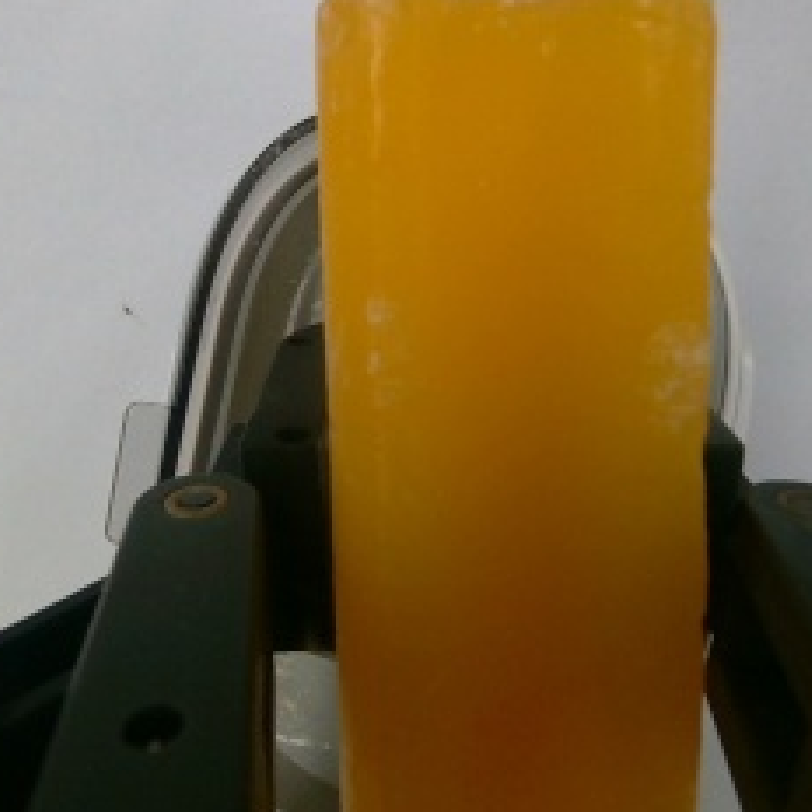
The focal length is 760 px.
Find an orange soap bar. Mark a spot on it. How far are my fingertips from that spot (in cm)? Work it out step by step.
Where the fingertips would meet: at (443, 373), depth ≈ 10.8 cm
Orange soap bar: at (516, 99), depth ≈ 6.8 cm
Forward = object depth - fingertip depth = 6.8 - 10.8 = -4.0 cm
Right of the fingertips ≈ 0.5 cm
Down from the fingertips ≈ -2.3 cm
Straight-line distance = √(forward² + right² + down²) = √((-4.0)² + 0.5² + (-2.3)²) = 4.6 cm
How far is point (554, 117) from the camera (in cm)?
6.8
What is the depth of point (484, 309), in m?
0.070
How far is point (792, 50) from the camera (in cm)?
16.9
